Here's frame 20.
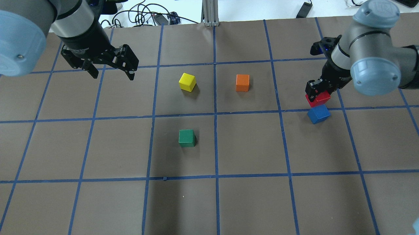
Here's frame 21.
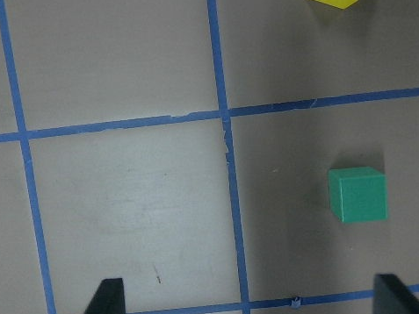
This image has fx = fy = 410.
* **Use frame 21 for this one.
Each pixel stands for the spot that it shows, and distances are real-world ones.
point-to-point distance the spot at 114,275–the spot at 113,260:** 2 cm
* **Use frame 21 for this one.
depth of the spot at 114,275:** 50 cm
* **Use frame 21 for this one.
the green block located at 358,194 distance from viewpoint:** 43 cm
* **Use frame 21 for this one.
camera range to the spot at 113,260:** 50 cm
